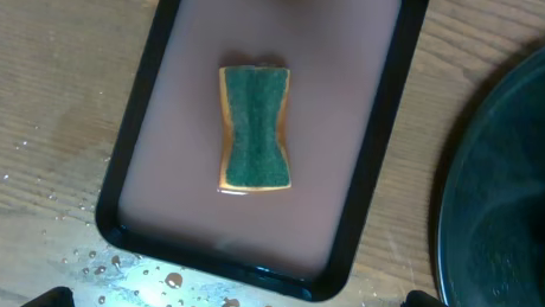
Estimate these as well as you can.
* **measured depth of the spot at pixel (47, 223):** 28.5 cm
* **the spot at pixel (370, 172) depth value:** 32.2 cm
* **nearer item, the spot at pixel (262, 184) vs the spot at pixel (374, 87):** the spot at pixel (262, 184)
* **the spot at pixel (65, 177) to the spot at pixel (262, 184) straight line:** 15.5 cm
